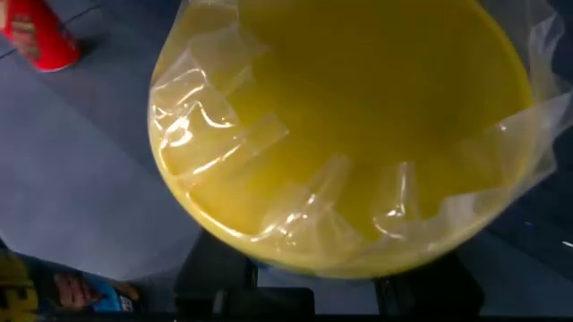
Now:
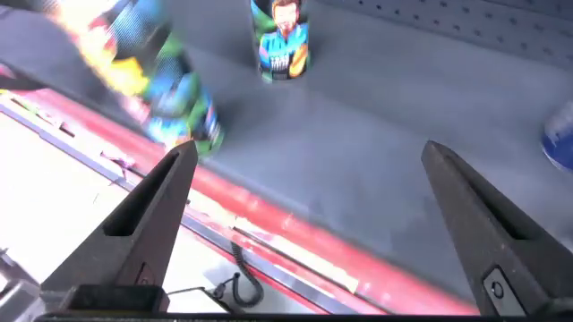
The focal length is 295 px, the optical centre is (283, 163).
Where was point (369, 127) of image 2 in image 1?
out of view
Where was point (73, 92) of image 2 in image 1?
out of view
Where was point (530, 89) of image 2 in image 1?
out of view
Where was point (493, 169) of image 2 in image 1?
out of view
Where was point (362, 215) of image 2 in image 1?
out of view
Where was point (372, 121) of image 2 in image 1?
out of view
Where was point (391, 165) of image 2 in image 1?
out of view
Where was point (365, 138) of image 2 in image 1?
out of view
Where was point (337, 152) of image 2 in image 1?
out of view
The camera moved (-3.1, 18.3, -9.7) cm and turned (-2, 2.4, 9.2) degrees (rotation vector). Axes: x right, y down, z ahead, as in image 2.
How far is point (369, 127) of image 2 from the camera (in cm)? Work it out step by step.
Match in image 1: out of view, so can't triangulate
Depth ≈ 31.6 cm
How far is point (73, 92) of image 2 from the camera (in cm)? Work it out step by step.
Match in image 1: out of view, so can't triangulate
Depth ≈ 37.8 cm
